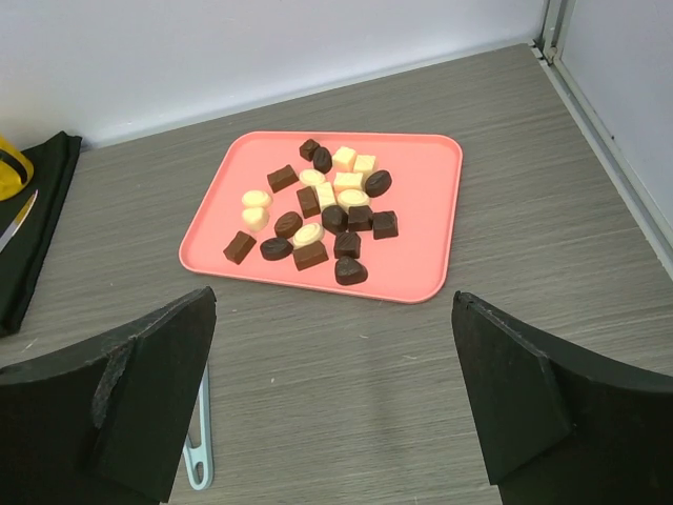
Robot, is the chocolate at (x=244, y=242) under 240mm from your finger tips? no
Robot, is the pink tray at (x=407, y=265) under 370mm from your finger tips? yes
